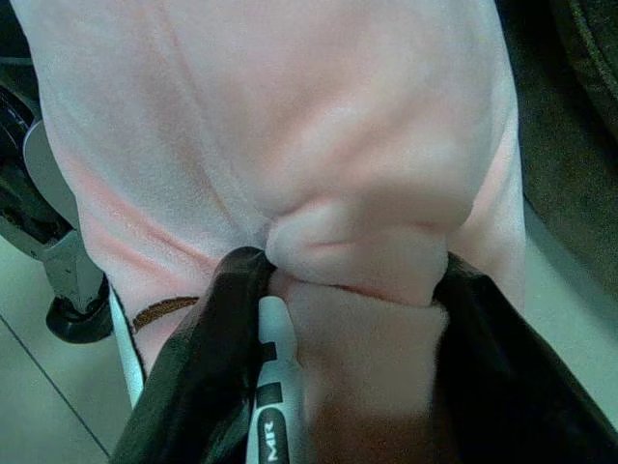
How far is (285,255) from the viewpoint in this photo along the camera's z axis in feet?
0.25

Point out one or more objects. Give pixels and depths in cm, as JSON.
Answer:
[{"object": "pink pillow", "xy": [290, 116], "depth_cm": 6.6}]

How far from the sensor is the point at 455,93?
7.1cm

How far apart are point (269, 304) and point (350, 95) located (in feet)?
0.13

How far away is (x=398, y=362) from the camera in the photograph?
2.63 inches

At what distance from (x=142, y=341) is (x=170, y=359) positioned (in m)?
0.05

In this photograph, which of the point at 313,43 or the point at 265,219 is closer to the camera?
the point at 313,43

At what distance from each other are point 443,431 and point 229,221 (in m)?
0.06

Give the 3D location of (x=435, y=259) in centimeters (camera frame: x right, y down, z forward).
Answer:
(2.3, 0.5, 7.0)

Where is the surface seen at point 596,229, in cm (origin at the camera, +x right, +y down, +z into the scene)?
(22.1, 0.0, 30.0)

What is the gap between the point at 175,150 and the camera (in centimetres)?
8.1

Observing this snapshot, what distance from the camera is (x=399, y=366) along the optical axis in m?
0.07

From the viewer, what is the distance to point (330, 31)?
0.201 feet

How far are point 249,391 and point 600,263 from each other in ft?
1.19

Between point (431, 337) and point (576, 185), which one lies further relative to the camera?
point (576, 185)

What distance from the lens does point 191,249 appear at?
9.8cm

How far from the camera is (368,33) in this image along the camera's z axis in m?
0.06
